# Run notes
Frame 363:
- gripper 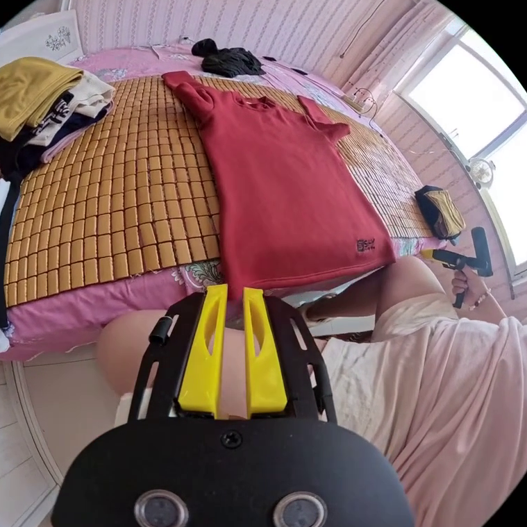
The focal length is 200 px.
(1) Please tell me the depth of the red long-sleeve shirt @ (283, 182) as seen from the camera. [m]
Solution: 0.398 m, roughly.
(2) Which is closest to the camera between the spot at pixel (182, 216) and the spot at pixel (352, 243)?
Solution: The spot at pixel (182, 216), by the look of it.
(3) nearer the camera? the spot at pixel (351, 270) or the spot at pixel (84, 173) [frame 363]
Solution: The spot at pixel (84, 173) is in front.
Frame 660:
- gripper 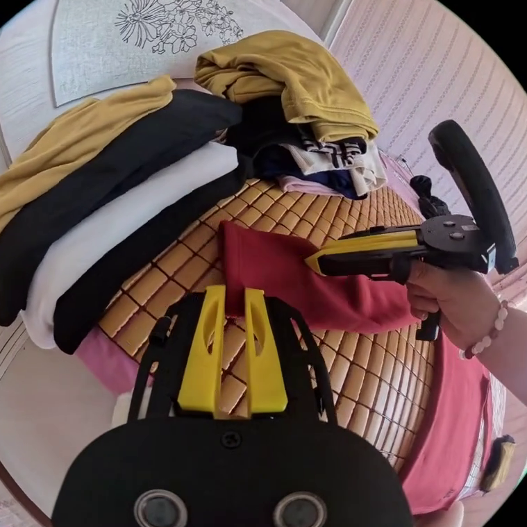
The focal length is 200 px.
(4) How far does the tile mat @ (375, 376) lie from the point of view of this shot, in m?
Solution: The tile mat @ (375, 376) sits about 0.181 m away.
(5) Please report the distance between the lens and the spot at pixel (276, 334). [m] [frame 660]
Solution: About 0.086 m.
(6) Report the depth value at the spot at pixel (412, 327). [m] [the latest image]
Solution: The depth is 0.248 m.
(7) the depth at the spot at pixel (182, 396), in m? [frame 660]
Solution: Somewhere near 0.054 m.
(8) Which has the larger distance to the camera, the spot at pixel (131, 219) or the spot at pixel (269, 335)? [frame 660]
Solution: The spot at pixel (131, 219), I'd say.
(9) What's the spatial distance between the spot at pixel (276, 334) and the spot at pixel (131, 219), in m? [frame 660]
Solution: Roughly 0.142 m in a straight line.
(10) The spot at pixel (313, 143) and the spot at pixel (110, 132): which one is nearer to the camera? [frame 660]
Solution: The spot at pixel (110, 132) is the nearer one.
